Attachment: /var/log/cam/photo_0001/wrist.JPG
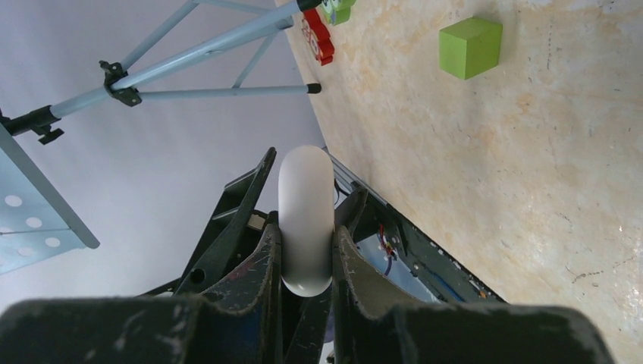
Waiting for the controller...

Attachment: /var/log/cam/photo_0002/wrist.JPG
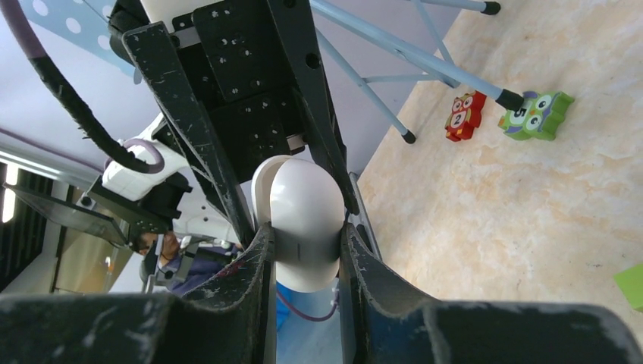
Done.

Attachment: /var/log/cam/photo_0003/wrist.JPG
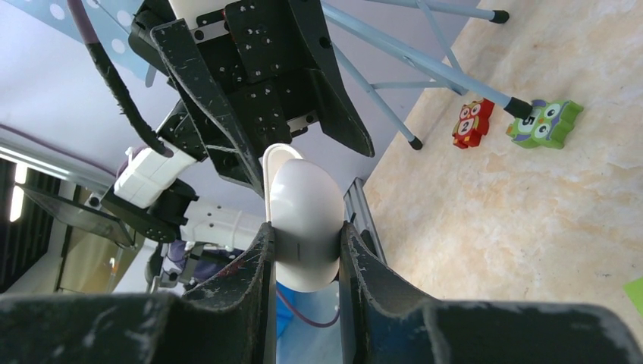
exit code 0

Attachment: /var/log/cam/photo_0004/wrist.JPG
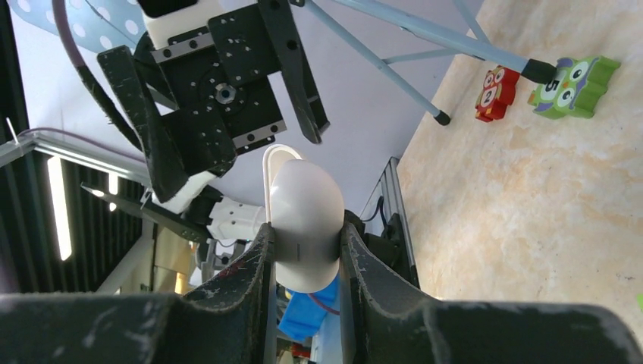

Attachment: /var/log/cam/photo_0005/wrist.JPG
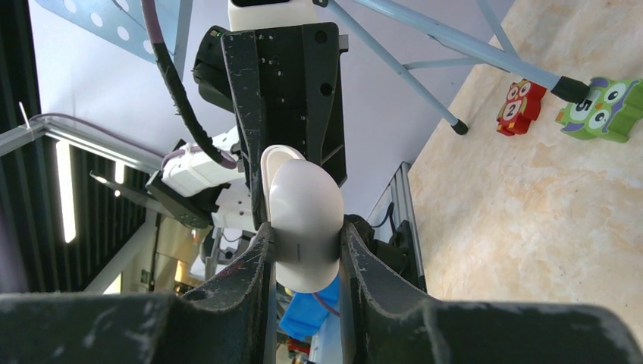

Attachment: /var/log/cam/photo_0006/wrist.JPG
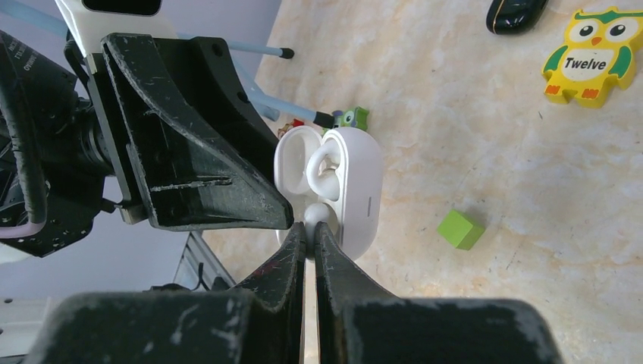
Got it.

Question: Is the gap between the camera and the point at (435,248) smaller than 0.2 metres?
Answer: no

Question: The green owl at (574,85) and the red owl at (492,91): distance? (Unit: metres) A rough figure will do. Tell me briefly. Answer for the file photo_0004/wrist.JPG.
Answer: Somewhere around 0.13 metres.

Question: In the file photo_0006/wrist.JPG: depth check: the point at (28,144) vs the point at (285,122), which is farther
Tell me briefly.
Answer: The point at (285,122) is the more distant one.

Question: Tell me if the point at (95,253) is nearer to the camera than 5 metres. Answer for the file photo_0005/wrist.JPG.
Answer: yes

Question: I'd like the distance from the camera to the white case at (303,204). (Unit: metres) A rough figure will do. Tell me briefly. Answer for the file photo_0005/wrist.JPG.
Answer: Estimated at 0.12 metres.

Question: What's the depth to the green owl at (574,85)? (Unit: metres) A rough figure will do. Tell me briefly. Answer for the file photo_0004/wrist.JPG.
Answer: Somewhere near 0.28 metres.

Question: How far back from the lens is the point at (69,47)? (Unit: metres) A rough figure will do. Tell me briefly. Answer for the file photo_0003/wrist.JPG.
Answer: I'd say 0.67 metres.

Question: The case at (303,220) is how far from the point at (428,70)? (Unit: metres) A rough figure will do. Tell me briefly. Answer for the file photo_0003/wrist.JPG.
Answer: About 0.36 metres.

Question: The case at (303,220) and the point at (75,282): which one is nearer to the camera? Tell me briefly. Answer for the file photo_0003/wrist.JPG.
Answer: The case at (303,220) sits closer.

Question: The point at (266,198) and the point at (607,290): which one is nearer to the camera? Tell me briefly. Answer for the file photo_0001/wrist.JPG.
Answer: Going with the point at (607,290).

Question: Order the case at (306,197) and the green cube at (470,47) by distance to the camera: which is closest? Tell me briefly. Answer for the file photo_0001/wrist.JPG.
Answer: The case.

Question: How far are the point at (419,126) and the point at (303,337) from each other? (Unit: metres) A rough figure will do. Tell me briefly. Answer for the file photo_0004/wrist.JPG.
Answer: Estimated: 0.71 metres.

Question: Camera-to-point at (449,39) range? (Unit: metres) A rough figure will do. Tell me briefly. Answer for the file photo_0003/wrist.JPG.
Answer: The point at (449,39) sits about 0.68 metres away.

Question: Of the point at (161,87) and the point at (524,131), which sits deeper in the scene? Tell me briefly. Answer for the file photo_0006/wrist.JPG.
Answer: That would be the point at (524,131).

